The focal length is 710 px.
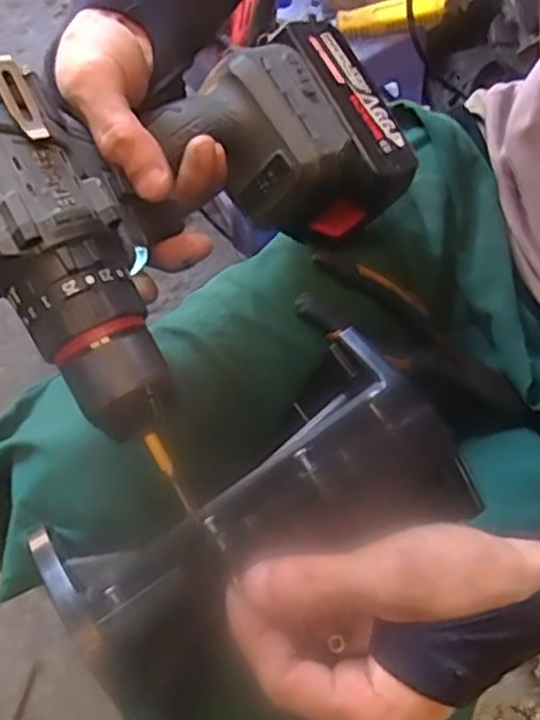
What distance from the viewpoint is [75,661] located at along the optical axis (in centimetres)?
78.0

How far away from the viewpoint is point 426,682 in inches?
9.30

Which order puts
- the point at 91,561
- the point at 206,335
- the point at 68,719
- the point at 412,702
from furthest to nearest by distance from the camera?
the point at 68,719
the point at 206,335
the point at 91,561
the point at 412,702

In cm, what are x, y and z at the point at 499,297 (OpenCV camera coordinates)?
(15.0, -4.0, 46.0)

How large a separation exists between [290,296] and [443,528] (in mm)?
196

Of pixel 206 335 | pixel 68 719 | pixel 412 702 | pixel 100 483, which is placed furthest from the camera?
pixel 68 719

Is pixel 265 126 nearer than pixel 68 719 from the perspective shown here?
Yes

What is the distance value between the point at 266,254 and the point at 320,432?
172 millimetres

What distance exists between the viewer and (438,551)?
9.73 inches

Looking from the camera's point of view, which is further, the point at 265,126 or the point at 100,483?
the point at 265,126

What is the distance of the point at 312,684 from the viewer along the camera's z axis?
250 mm

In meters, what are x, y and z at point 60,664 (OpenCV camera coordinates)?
(-0.233, 0.338, 0.778)

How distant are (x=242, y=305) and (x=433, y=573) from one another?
0.21m

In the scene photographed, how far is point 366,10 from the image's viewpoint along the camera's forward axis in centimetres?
73.3

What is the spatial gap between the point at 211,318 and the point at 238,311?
1.7cm

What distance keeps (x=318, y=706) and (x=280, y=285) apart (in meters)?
0.24

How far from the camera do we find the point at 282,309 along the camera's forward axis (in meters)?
0.42

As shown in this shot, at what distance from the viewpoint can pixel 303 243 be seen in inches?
16.63

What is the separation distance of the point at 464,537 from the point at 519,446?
0.657ft

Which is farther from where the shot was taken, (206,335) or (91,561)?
(206,335)

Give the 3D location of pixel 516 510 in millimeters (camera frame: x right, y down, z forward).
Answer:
(141, 86, 398)

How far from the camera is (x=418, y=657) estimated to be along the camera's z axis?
23.8cm

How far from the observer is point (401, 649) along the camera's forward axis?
24.2cm
